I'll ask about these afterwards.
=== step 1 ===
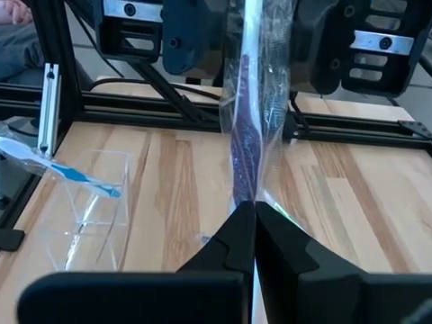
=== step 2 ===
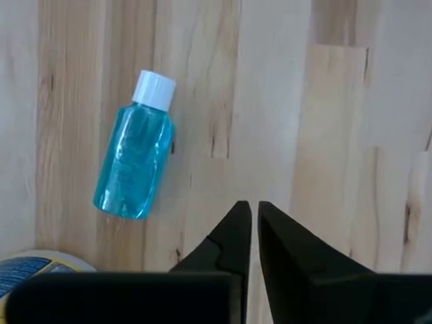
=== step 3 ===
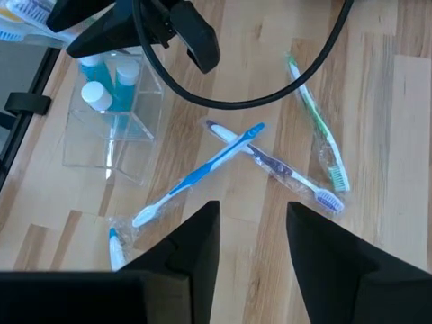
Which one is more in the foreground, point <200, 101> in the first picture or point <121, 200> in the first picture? point <121, 200> in the first picture
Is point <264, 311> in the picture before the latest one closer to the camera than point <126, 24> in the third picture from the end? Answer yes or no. no
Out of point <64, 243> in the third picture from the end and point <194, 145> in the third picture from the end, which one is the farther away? point <194, 145> in the third picture from the end
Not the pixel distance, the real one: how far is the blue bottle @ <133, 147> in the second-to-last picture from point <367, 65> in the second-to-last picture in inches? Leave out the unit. 6.2
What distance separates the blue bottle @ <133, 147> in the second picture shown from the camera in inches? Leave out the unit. 7.0
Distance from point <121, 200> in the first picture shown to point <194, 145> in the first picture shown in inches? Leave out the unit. 6.8
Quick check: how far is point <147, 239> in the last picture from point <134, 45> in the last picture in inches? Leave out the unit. 8.0
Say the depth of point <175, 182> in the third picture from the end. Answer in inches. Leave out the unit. 18.2
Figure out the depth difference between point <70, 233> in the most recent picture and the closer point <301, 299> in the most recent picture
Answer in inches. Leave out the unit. 1.9
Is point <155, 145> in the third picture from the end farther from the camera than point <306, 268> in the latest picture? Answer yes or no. yes
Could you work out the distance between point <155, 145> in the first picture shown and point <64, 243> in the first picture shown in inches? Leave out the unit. 8.7
